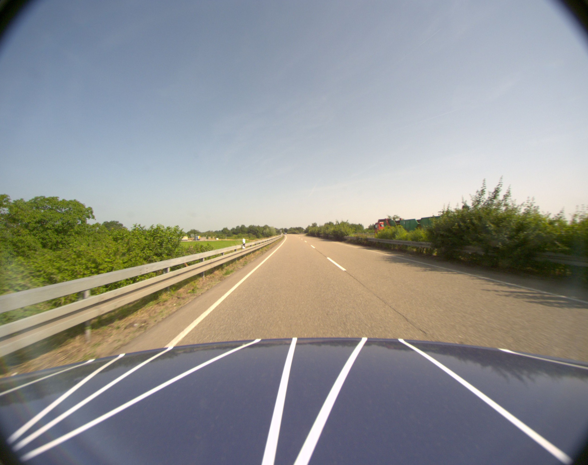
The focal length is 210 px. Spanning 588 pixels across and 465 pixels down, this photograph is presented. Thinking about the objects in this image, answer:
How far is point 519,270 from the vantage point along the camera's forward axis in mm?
6708

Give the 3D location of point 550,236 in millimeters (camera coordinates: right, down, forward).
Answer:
(7114, 35, 5745)

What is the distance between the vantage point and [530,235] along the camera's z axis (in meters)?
6.28

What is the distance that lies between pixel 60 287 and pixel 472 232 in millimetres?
13846

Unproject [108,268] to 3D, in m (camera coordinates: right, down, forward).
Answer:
(-6.27, 1.12, 6.93)

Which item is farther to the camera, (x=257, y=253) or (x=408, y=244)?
(x=257, y=253)

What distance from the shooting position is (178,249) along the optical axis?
9724 millimetres

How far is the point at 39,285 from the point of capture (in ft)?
18.9

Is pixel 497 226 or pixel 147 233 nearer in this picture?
pixel 497 226

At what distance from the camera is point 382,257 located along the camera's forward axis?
12377 millimetres

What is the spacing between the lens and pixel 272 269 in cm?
950

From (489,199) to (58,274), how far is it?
15.1 metres

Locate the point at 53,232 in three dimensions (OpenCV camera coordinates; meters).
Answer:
(-47.95, -0.39, 40.91)

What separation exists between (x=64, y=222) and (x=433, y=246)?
6185 centimetres

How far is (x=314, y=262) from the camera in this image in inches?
441

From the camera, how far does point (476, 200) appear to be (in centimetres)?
881

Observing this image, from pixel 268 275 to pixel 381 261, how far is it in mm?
5923

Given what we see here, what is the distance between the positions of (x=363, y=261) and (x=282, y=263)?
170 inches

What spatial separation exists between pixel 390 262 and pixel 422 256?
314 cm

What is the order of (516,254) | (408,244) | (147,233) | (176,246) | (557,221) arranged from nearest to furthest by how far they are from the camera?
1. (557,221)
2. (516,254)
3. (176,246)
4. (147,233)
5. (408,244)

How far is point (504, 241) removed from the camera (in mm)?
6519

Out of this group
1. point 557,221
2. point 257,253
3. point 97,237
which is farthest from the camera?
point 97,237

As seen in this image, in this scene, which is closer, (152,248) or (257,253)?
(152,248)
